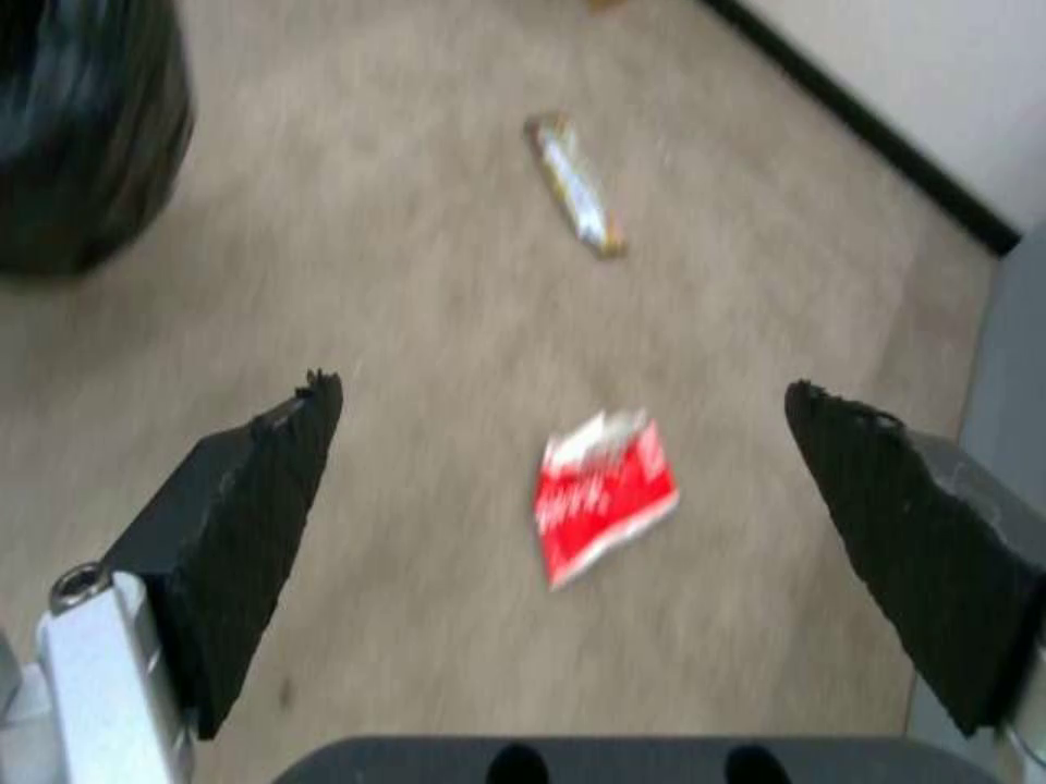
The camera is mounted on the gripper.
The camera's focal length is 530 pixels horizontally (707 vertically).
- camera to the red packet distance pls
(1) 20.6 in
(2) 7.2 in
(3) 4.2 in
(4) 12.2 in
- 1
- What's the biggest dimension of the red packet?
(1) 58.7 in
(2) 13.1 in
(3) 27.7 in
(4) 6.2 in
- 4
